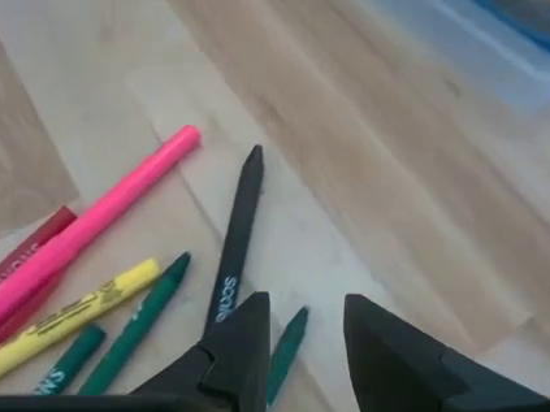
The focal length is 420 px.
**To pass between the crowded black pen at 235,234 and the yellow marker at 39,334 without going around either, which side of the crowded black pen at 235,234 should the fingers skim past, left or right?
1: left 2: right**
1

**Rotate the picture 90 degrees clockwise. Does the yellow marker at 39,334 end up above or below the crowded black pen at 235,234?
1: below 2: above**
2

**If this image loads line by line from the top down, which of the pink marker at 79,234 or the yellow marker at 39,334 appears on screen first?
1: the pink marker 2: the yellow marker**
1

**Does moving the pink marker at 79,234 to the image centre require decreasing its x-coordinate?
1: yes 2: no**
2

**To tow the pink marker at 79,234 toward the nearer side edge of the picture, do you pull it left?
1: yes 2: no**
1

